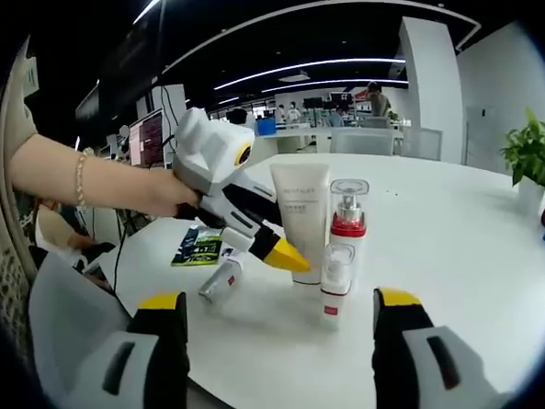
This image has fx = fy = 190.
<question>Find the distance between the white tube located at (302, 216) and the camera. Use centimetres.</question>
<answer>20.2 cm or so.</answer>
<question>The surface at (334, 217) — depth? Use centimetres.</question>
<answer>19.1 cm, roughly.</answer>
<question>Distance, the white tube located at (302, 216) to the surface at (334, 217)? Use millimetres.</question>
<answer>Around 34 mm, point to point.</answer>
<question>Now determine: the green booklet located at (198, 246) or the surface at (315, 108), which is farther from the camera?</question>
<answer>That's the surface at (315, 108).</answer>
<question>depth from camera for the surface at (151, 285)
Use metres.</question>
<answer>Somewhere near 0.301 m.</answer>
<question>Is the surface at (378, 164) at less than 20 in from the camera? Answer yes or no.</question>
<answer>no</answer>
